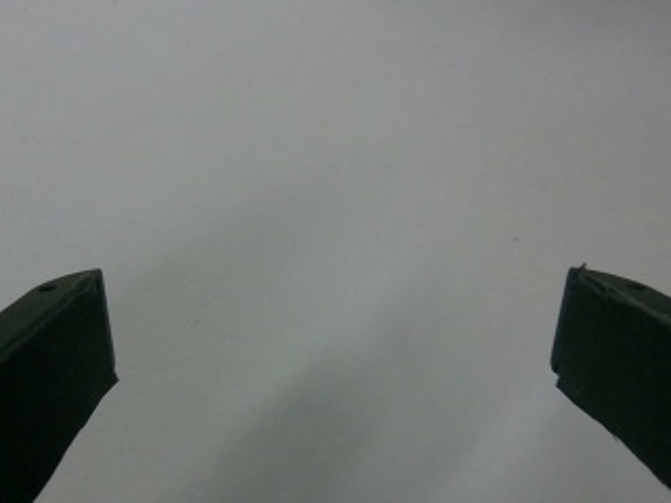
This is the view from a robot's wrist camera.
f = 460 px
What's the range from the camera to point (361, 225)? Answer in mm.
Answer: ~186 mm
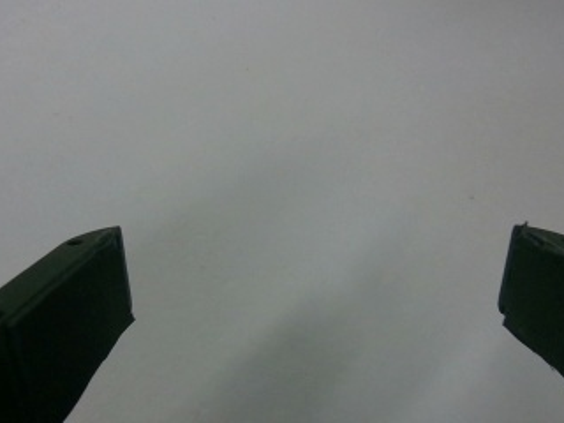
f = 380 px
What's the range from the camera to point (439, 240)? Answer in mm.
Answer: ~167 mm
